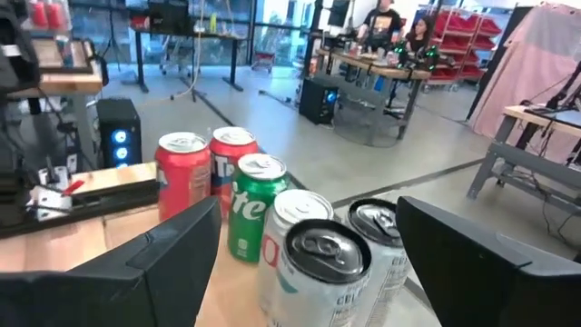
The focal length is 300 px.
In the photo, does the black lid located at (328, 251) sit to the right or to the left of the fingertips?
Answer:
right
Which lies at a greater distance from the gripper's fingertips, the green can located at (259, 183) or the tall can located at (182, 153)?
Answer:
tall can
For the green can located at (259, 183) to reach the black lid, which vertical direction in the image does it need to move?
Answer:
down
